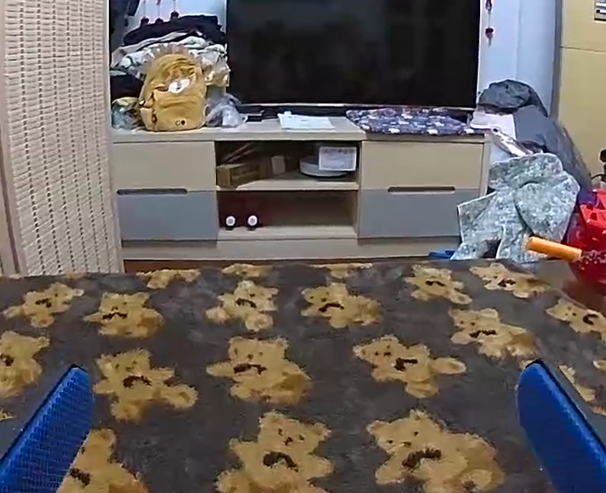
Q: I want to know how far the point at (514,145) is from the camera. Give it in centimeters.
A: 197.7 cm
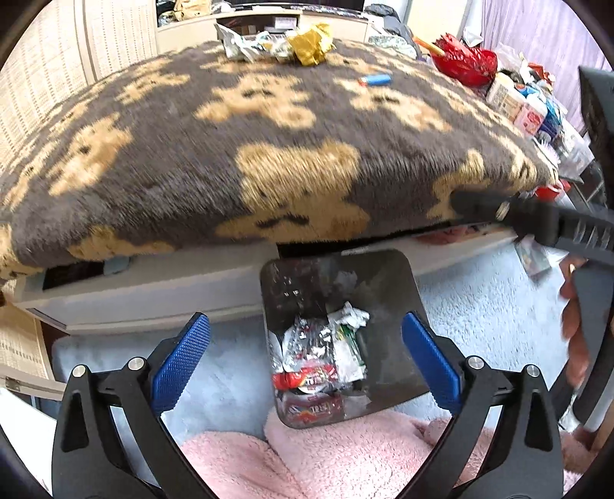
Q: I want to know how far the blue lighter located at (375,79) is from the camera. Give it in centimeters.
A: 21.8 cm
